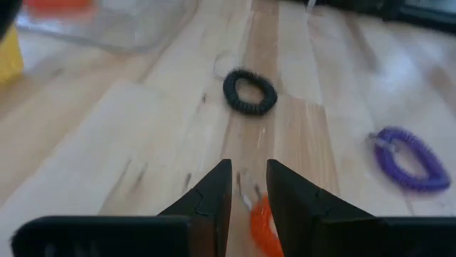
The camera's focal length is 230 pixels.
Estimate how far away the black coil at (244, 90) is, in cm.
18.9
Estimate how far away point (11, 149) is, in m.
0.130
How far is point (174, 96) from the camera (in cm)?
18.3
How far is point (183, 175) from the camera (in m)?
0.136
